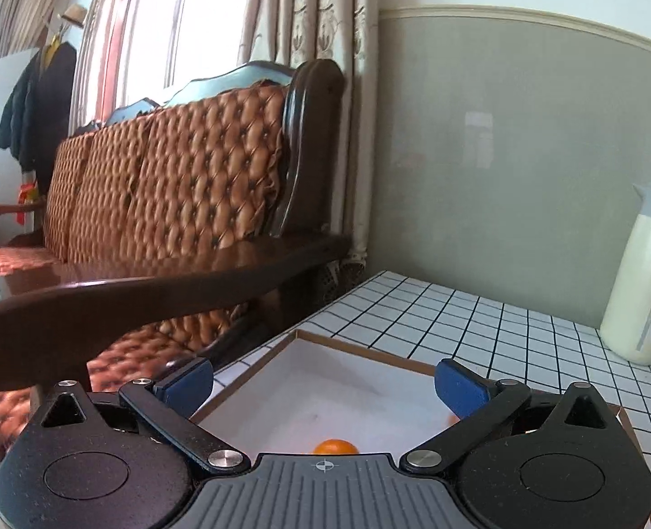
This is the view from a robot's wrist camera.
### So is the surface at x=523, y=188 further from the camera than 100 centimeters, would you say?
Nope

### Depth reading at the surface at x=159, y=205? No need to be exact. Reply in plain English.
Approximately 68 centimeters.

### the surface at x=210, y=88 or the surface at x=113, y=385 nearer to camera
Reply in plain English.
That would be the surface at x=113, y=385.

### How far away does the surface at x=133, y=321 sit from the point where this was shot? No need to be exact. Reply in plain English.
Approximately 27 centimeters.

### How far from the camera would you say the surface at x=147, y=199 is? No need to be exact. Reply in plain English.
Around 72 centimeters.

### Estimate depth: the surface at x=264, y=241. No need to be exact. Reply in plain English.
Approximately 52 centimeters.

